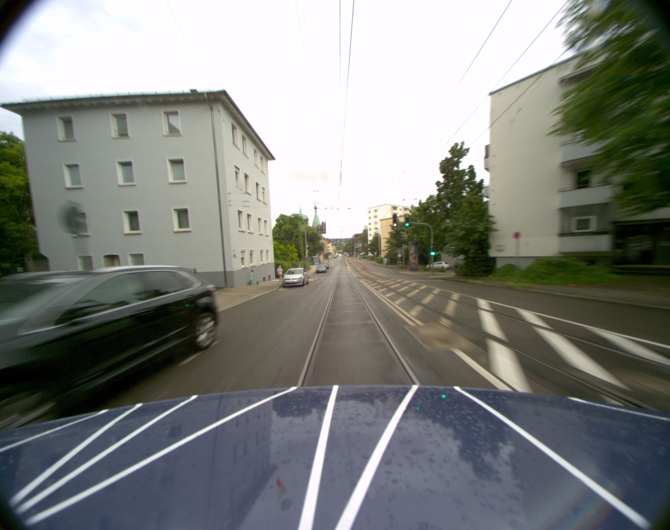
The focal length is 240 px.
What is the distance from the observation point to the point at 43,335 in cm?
223

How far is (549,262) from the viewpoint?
13.7 metres

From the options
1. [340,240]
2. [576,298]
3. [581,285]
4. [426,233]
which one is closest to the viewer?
[576,298]

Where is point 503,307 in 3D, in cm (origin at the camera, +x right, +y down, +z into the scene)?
(571, 134, 805)

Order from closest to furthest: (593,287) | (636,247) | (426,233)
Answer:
(593,287), (636,247), (426,233)

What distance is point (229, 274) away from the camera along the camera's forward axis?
16461 millimetres

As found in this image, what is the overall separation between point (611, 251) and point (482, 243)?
311 inches

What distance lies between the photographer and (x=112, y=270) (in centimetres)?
1717

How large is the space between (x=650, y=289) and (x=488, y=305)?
7474 mm

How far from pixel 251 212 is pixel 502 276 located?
20173mm

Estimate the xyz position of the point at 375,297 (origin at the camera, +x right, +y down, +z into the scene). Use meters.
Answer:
(1.81, 1.39, 10.91)

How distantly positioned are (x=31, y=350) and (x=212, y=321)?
9.52 ft

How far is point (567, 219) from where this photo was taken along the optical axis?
15.2 m

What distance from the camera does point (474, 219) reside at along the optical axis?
63.8 ft

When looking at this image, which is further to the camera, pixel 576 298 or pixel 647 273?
pixel 647 273

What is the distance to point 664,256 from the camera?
12.7m

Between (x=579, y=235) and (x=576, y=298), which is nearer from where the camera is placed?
(x=576, y=298)

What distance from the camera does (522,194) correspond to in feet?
55.1

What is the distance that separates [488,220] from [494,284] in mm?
6129

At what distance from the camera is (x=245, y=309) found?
997cm

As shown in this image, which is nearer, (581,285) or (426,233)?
(581,285)

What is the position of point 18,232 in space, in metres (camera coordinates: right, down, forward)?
(-25.29, -2.82, 18.73)

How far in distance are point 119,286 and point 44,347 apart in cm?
106
